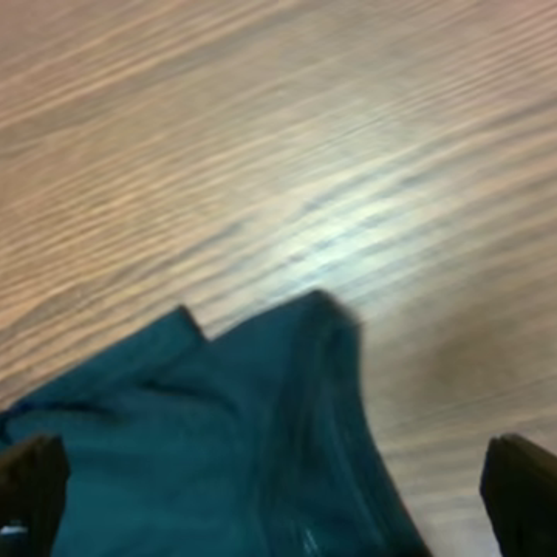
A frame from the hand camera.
how to center the jaws on the cloth at (x=225, y=461)? left or right, up or down, how much
Answer:
left 2.4 centimetres; down 11.1 centimetres
Would the cloth at (x=225, y=461) remain out ahead of the end effector after it moves 25 centimetres forward?
Answer:
no
